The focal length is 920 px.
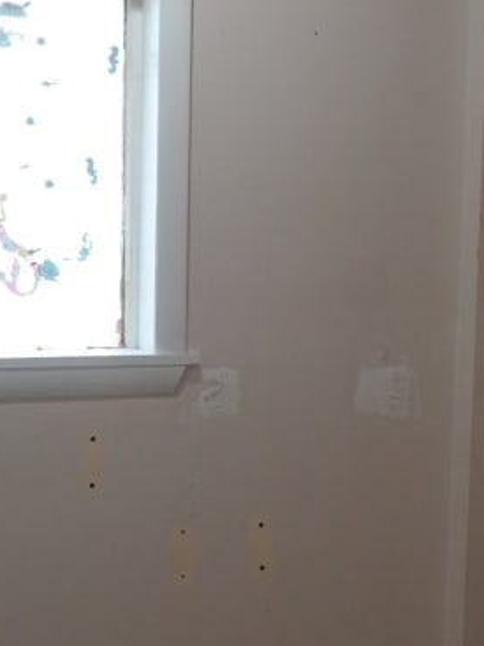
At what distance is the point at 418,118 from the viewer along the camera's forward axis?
6.05 ft

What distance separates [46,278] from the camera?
1752 mm

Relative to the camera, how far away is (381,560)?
6.19ft

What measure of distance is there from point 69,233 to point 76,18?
40 centimetres

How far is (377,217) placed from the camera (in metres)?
1.83

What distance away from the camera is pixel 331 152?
1.80 metres

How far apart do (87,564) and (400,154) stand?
100 centimetres

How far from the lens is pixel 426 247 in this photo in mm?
1872

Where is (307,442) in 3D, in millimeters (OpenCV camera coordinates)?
(131, 240, 1829)

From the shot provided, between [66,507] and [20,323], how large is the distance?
0.36m

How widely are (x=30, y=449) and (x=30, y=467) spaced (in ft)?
0.11

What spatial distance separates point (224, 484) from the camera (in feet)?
5.84

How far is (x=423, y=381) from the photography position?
74.4 inches

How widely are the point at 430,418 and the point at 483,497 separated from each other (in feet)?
0.64

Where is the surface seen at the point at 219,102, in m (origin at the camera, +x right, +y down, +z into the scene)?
(-0.04, -0.41, 1.72)

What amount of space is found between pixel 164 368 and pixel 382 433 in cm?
48

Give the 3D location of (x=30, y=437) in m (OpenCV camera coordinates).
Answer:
(-0.38, 0.21, 1.66)

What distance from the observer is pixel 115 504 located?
5.62ft
